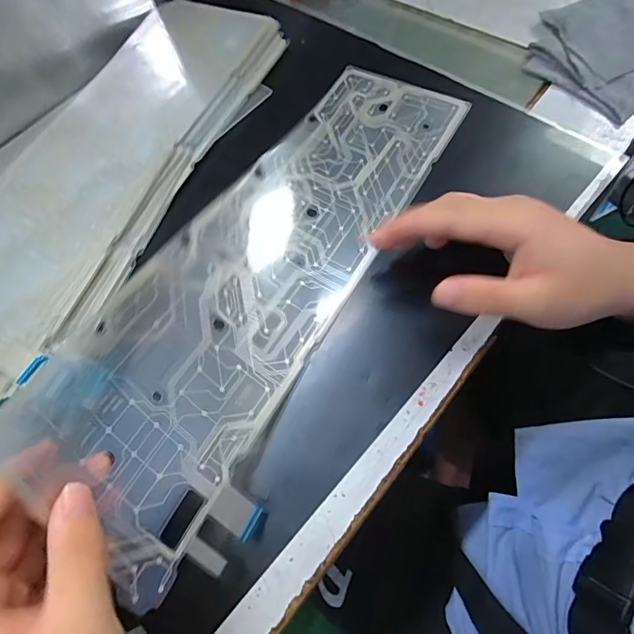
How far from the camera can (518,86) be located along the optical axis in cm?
40.2

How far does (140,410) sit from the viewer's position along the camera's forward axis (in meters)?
0.24

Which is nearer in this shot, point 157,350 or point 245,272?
point 157,350

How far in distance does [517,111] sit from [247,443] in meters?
0.35

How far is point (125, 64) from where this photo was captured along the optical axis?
42.2 cm

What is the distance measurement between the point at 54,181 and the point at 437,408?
0.35 m

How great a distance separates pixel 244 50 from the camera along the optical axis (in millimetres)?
414

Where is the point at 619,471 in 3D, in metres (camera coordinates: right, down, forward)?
(0.239, 0.122, 0.366)

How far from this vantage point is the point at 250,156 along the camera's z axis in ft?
2.09

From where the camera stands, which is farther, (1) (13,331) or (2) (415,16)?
(2) (415,16)

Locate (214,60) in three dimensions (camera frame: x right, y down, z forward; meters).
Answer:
(-0.097, -0.241, 0.414)

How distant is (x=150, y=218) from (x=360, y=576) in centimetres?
39.2

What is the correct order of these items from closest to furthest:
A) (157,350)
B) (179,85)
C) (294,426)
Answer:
1. (157,350)
2. (294,426)
3. (179,85)

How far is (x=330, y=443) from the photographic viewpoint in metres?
0.28

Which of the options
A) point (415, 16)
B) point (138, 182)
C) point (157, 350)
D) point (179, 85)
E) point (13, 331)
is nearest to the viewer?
point (157, 350)

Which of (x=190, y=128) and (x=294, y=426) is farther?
(x=190, y=128)

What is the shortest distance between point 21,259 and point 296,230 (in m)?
0.22

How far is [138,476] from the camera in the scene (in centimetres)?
22.7

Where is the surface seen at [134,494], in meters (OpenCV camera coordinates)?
(-0.093, 0.090, 0.224)

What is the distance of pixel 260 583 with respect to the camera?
25.9cm

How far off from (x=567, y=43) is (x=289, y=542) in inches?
18.51

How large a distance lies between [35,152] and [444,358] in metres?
0.39

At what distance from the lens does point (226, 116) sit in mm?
403
